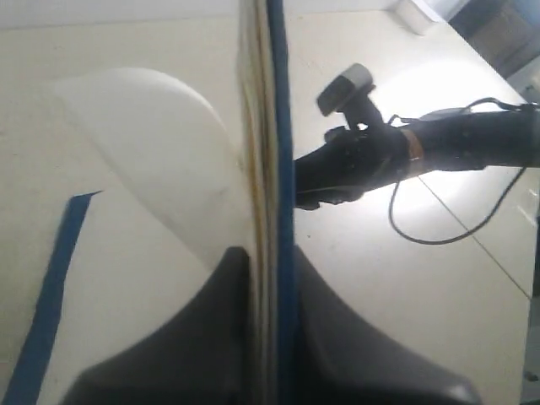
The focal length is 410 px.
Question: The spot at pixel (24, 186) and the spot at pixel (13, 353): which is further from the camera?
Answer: the spot at pixel (24, 186)

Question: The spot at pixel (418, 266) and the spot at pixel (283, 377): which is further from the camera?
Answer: the spot at pixel (418, 266)

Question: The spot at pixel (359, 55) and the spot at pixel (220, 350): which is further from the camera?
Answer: the spot at pixel (359, 55)

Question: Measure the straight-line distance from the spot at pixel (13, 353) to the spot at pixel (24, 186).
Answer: 13.6 centimetres

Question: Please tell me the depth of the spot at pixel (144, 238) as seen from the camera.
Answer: 37.4 centimetres

